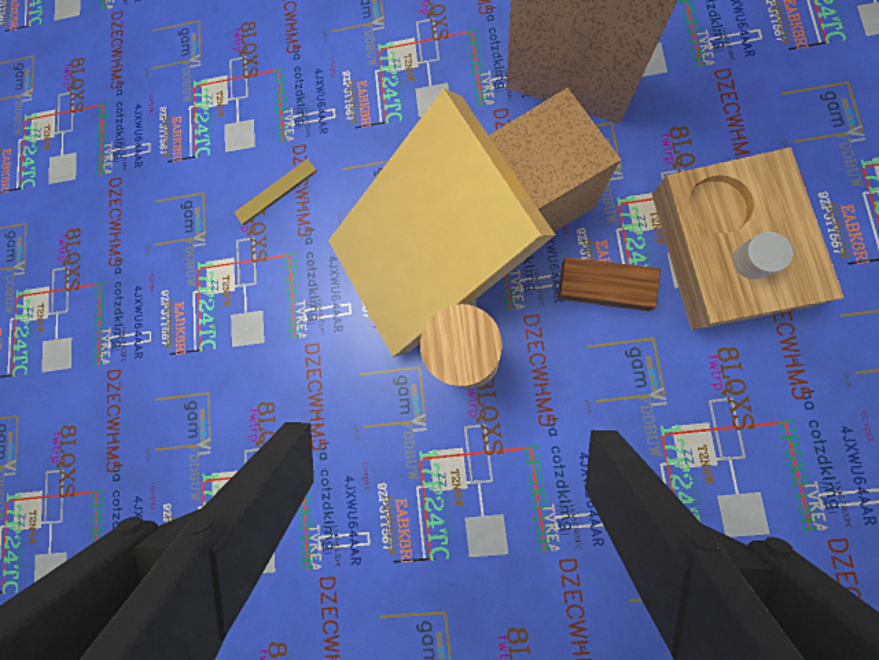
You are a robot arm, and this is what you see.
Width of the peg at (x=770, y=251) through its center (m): 0.023 m
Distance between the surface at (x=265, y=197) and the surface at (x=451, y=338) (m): 0.204 m
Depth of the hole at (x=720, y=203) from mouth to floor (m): 0.007 m
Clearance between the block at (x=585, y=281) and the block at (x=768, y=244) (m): 0.014 m
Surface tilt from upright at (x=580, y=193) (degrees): 0°
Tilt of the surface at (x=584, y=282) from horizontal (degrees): 0°
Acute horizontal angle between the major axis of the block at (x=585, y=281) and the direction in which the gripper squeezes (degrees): 8°
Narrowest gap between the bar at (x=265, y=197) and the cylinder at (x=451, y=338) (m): 0.161 m
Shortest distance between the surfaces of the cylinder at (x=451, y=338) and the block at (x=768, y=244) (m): 0.123 m
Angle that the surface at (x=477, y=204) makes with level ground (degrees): 36°
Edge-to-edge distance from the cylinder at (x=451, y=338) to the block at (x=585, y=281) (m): 0.051 m
